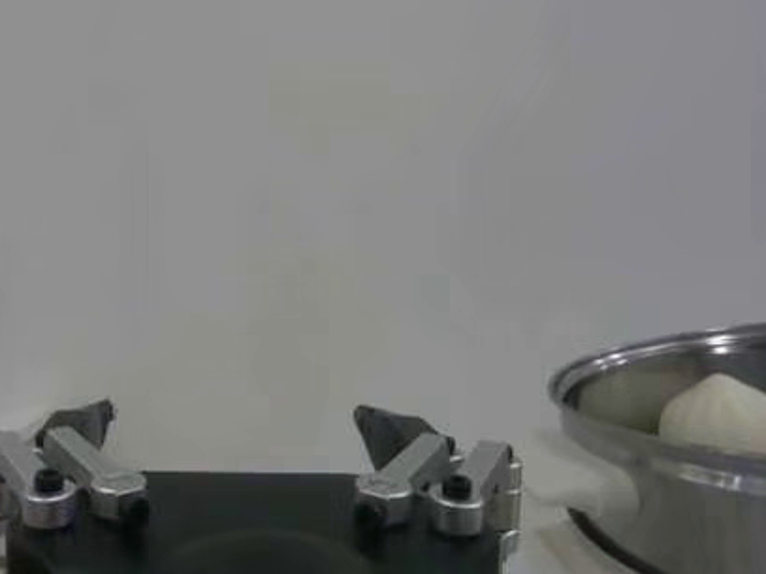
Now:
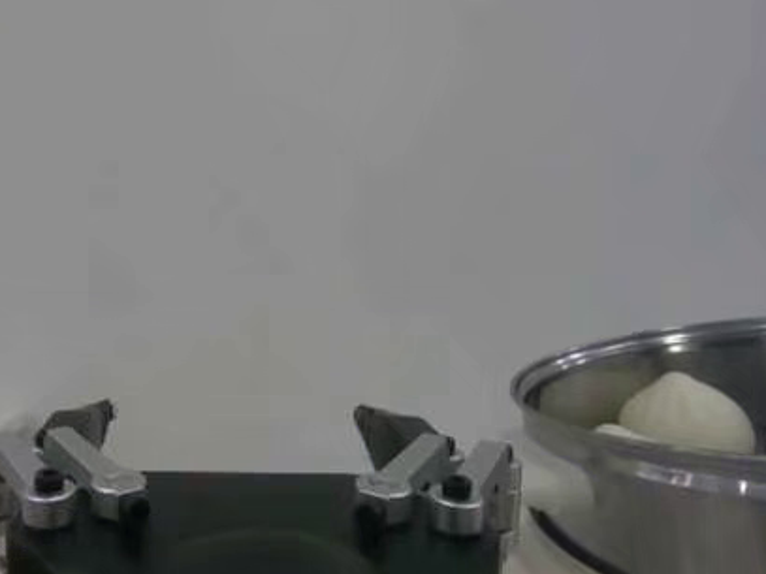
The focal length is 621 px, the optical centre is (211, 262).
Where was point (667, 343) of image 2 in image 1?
[711, 344]
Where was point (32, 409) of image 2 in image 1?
[64, 403]
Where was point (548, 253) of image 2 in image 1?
[584, 251]
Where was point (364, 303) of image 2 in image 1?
[395, 301]
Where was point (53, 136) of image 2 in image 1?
[85, 134]
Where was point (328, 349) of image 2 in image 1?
[358, 346]
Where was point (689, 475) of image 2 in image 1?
[737, 478]
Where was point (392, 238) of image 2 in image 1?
[424, 236]
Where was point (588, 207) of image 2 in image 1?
[625, 206]
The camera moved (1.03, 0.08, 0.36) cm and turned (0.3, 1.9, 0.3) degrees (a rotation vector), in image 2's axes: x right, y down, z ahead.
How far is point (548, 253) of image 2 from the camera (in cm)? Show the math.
Match in image 1: (584, 251)
Lens distortion: small
Without the rotation = (584, 251) rotated by (-0.3, -1.9, -0.3) degrees = (556, 253)
Shift in x = 556 - 548 = 8 px, too small to triangulate
Depth by eye ~ 61.9 cm
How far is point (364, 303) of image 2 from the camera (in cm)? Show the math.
Match in image 1: (395, 301)
Lens distortion: small
Without the rotation = (395, 301) rotated by (-0.3, -1.9, -0.3) degrees = (373, 303)
Shift in x = 373 - 364 = 9 px, too small to triangulate
Depth by eye ~ 65.6 cm
